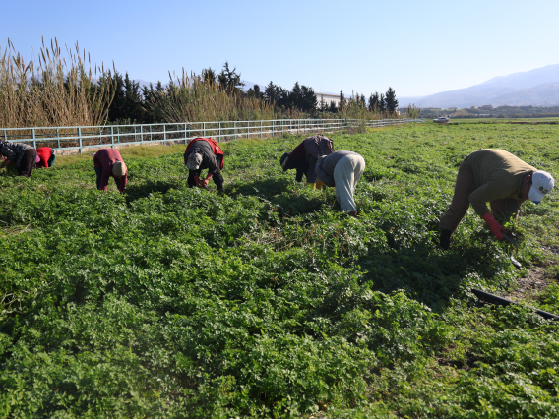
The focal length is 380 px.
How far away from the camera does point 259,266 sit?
5.17 meters

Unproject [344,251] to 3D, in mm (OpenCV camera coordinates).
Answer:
(1013, 647, 5865)

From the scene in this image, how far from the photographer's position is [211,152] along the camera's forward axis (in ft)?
28.1

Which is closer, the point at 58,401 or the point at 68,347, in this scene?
the point at 58,401

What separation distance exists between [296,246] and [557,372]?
3661 mm

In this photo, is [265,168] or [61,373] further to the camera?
[265,168]

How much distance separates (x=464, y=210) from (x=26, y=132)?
1635 cm

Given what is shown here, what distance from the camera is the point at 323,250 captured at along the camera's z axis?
225 inches

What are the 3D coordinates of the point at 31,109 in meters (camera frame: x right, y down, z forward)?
(-9.46, -3.82, 14.52)

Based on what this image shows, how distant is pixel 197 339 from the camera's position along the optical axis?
3514 millimetres

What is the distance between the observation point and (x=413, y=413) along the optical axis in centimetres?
309

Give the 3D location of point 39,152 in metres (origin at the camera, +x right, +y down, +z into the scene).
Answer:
(-7.00, -1.65, 11.10)

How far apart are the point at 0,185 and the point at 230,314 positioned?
8.23 m

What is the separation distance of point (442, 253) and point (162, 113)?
19.1 metres

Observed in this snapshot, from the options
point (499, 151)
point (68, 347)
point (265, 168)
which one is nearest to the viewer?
point (68, 347)

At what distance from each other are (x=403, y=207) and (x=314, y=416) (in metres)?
5.09

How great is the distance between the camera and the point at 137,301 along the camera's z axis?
13.7 ft

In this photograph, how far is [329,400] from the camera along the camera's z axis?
3.22 m

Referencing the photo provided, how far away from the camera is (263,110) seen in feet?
86.7

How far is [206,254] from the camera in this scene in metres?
5.28

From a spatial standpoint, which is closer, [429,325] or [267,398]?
[267,398]

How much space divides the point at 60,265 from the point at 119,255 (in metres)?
0.70

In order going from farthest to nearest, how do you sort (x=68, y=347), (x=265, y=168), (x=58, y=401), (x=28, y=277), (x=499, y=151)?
(x=265, y=168)
(x=499, y=151)
(x=28, y=277)
(x=68, y=347)
(x=58, y=401)
